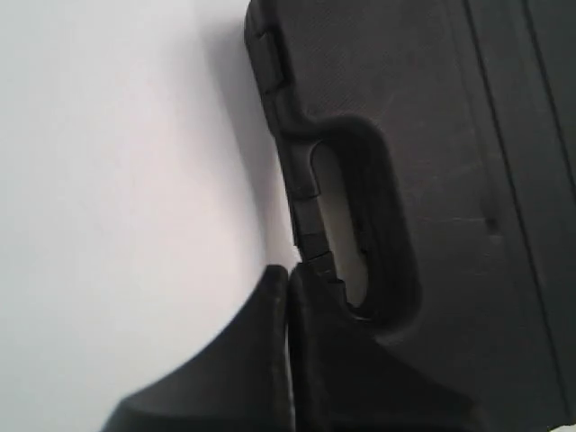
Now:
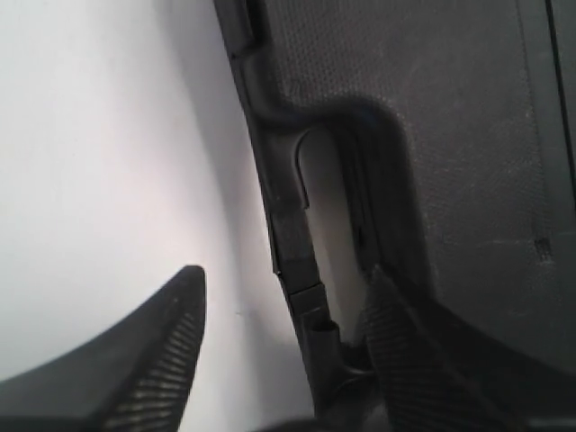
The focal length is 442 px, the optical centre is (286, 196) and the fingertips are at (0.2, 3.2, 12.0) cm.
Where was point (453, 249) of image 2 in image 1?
[425, 223]
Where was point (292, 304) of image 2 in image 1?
[309, 267]
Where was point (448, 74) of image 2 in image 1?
[415, 103]
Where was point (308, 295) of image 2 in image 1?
[321, 260]
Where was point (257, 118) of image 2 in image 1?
[284, 133]
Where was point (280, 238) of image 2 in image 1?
[300, 217]
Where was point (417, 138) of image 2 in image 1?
[395, 145]
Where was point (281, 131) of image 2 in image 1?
[300, 142]
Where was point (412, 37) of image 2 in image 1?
[389, 80]
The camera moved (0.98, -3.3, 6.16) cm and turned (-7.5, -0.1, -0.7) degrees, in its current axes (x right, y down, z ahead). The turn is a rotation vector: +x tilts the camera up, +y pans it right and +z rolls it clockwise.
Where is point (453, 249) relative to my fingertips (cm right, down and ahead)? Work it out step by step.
Same point in image 1: (425, 223)
Lens distortion: small
With the camera's turn undone = (425, 223) rotated by (7.5, 0.1, 0.7) degrees = (426, 167)
Disparity in y = 167 − 249 = -82 px
Pixels from centre = 167 − 196 = -29 px
Depth = (focal length × move down − pixels from centre × move ahead) ÷ disparity = (442 × (-3.3) − (-29) × 6.16) ÷ (-82) = (-1458.6 − (-178.64)) ÷ (-82) = -1279.96 ÷ (-82) = 15.6 cm
Right of the camera = (x − centre x) × depth ÷ focal length = (453 − 286) × 15.6 ÷ 442 = 5.9 cm
Down from the camera = (y − centre y) × depth ÷ focal length = (249 − 196) × 15.6 ÷ 442 = 1.9 cm
From the fingertips = (right, down, depth) − fingertips = (5.9, 1.9, 15.6) − (0.2, 3.2, 12.0) = (5.7, -1.3, 3.6) cm
Would closing now pinch that exact spot? no
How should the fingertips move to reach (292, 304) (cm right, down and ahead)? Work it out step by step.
Same point in image 1: (309, 267)
Lens distortion: small
With the camera's turn undone = (309, 267) rotated by (7.5, 0.1, 0.7) degrees = (309, 209)
Disparity in y = 209 − 304 = -95 px
Pixels from centre = 209 − 196 = 13 px
Depth = (focal length × move down − pixels from centre × move ahead) ÷ disparity = (442 × (-3.3) − 13 × 6.16) ÷ (-95) = (-1458.6 − 80.08) ÷ (-95) = -1538.68 ÷ (-95) = 16.2 cm
Right of the camera = (x − centre x) × depth ÷ focal length = (292 − 286) × 16.2 ÷ 442 = 0.2 cm
Down from the camera = (y − centre y) × depth ÷ focal length = (304 − 196) × 16.2 ÷ 442 = 4.0 cm
From the fingertips = (right, down, depth) − fingertips = (0.2, 4.0, 16.2) − (0.2, 3.2, 12.0) = (0.0, 0.8, 4.2) cm
Would closing now pinch that exact spot? no
